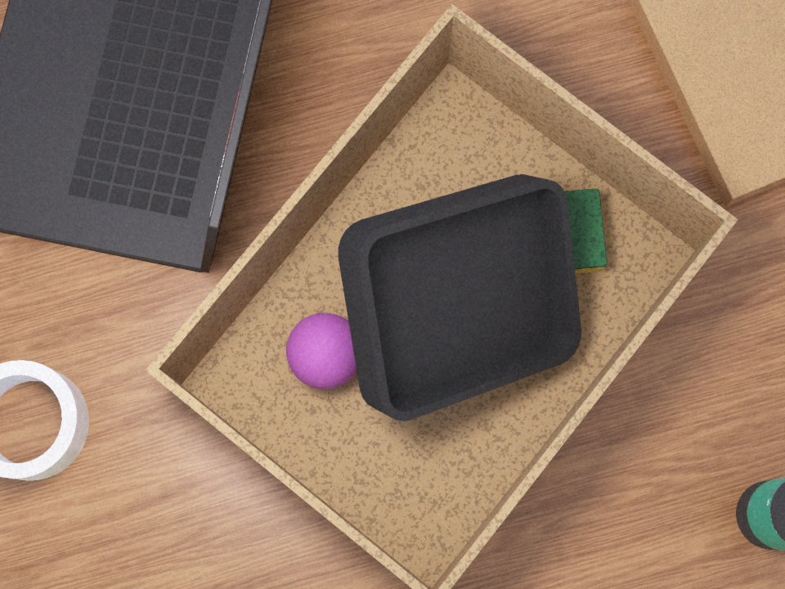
In camera coordinates, the tray seen at (460, 294) has a depth of 1.18 metres.
In camera coordinates, the ball seen at (321, 351) has a depth of 1.17 metres.
In camera coordinates, point (207, 464) has a depth of 1.23 metres.
In camera coordinates, point (121, 358) has a depth of 1.24 metres.
